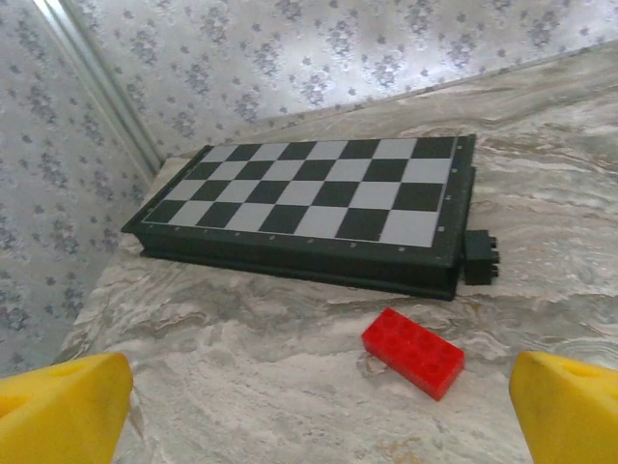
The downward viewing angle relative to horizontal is 39°.
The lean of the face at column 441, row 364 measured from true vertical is 80°.
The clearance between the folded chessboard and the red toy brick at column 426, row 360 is 3.0 cm.
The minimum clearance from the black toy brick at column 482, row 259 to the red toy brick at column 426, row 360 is 6.1 cm.
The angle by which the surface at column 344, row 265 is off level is 89°.
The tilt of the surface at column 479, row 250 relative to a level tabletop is 5°.
